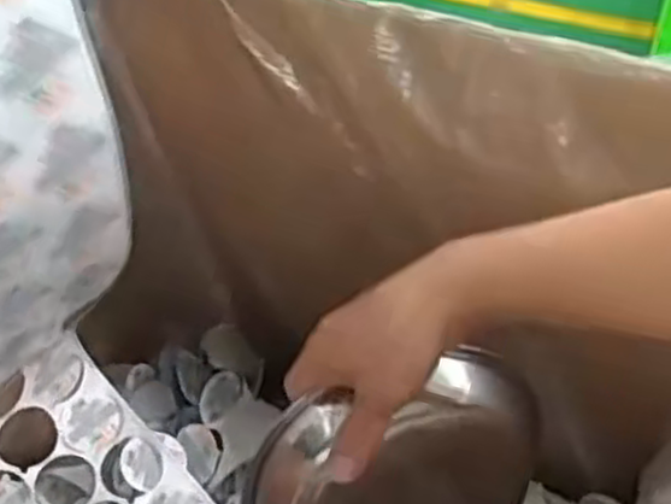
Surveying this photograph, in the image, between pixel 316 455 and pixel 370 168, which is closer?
pixel 316 455

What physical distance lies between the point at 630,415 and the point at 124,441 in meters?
0.42

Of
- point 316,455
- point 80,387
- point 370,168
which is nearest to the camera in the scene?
point 316,455

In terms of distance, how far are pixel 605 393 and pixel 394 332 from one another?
0.35m

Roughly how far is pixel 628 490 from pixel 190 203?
0.46 metres

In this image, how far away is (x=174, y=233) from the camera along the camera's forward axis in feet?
2.65

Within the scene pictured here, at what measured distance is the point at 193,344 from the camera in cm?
86.7

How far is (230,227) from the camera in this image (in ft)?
2.63

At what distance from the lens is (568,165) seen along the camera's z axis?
595mm

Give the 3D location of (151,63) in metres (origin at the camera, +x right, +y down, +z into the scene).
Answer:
(-0.148, -0.149, 0.708)

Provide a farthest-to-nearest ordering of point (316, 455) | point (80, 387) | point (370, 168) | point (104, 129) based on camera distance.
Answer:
point (80, 387) > point (370, 168) > point (316, 455) > point (104, 129)

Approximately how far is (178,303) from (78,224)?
0.36m

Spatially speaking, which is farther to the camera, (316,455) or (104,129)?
(316,455)

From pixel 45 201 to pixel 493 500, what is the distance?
1.155ft

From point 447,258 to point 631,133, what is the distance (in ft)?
0.65

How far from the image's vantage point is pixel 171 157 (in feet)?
2.49

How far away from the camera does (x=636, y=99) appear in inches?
22.17

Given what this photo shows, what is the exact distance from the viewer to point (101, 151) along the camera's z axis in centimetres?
47.5

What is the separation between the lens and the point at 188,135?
74.8 cm

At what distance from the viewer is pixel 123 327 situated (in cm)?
83.7

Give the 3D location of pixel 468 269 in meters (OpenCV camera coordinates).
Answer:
(0.063, 0.009, 0.436)

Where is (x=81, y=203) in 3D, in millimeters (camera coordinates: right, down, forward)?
(-140, -26, 477)

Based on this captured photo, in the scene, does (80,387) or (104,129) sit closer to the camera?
(104,129)
